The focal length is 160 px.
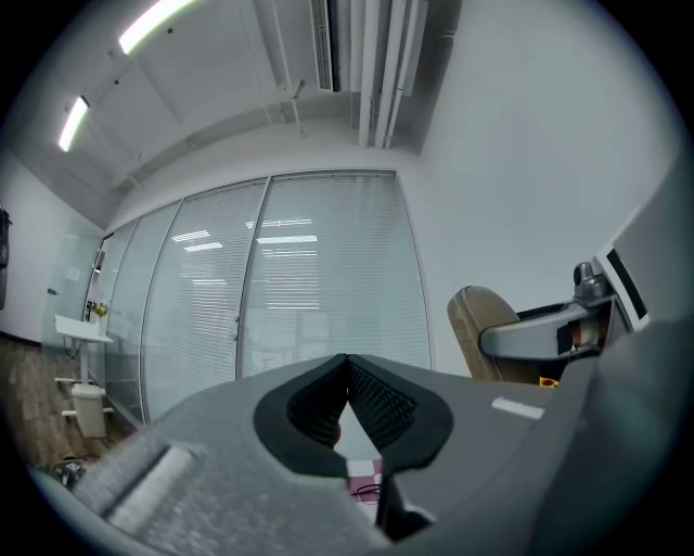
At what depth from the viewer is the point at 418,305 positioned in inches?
34.35

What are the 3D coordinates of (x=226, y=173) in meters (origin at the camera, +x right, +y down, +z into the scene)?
(-1.226, -1.060, 1.275)

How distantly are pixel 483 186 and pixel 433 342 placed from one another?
0.896 m

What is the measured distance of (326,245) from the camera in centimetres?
100.2

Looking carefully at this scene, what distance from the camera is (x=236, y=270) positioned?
3.093ft

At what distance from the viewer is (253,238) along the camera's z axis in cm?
102.6

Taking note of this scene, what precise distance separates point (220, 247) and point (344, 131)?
5.602 ft

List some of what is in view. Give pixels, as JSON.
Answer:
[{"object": "glasses case", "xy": [482, 332]}]

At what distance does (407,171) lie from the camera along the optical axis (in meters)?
1.238

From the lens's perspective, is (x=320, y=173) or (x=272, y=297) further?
(x=320, y=173)

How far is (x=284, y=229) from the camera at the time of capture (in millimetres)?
1048

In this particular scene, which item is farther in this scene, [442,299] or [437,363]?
[442,299]

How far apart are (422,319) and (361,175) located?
119.6 cm

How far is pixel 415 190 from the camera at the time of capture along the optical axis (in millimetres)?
1157

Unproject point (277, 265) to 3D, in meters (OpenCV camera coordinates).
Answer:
(-0.428, -0.072, 0.959)

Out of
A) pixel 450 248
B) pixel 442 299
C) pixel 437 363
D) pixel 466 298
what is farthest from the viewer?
pixel 450 248

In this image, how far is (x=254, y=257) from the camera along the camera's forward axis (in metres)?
0.978

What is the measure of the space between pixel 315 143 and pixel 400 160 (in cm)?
86.8
